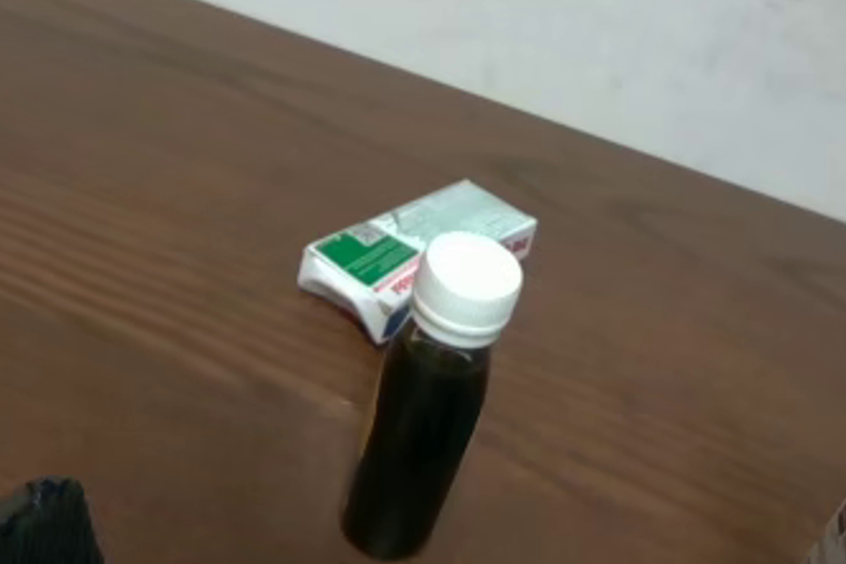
| grip width for the dark bottle | 31 millimetres |
